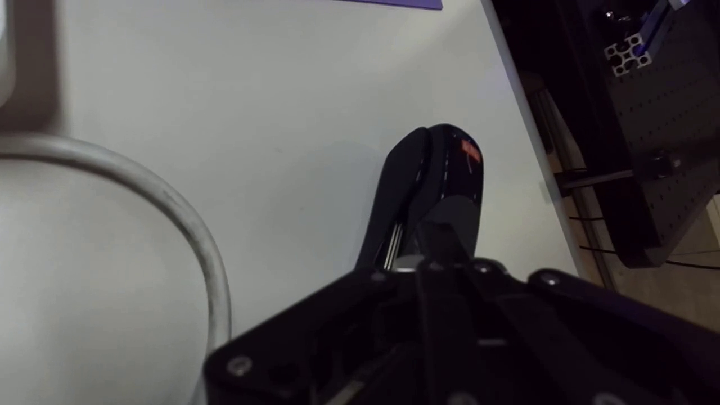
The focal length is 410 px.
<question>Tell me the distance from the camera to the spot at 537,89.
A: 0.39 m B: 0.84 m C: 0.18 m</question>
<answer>A</answer>
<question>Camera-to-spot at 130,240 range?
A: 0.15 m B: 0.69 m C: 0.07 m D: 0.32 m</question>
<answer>A</answer>
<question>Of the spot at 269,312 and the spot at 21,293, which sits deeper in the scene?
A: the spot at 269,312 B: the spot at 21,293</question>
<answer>A</answer>
